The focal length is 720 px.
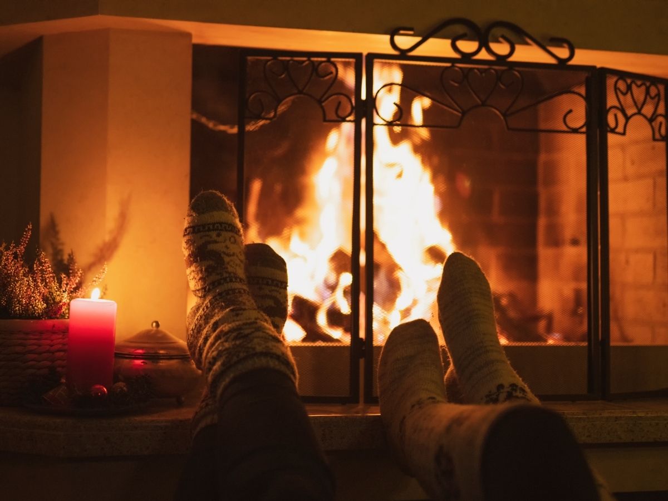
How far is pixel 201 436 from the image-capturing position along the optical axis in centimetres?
94

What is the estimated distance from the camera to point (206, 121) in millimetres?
1589

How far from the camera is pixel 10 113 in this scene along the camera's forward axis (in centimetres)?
176

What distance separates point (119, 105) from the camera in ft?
4.67

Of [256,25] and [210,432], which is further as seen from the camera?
[256,25]

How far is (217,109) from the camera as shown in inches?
62.9

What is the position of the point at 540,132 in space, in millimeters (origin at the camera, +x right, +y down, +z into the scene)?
(439, -250, 1534)

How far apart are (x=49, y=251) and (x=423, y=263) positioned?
2.48 ft

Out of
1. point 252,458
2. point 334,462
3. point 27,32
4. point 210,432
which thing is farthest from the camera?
point 27,32

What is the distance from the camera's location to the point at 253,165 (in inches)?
56.7

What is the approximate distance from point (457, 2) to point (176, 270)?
2.59 ft

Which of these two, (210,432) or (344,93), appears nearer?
(210,432)

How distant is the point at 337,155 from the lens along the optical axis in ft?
4.83

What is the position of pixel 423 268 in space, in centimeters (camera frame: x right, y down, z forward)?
(19, 4, 152)

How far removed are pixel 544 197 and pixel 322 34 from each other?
1.96 ft

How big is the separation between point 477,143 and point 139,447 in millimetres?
898

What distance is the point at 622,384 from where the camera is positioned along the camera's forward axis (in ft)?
5.10

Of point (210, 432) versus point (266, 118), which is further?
point (266, 118)

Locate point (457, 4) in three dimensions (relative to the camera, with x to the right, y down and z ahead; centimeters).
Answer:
(25, -50, 148)

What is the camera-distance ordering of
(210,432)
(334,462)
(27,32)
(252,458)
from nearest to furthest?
(252,458) < (210,432) < (334,462) < (27,32)

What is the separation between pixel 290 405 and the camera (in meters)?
0.76

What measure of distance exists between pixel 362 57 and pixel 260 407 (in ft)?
2.89

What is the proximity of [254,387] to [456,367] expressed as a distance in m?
0.42
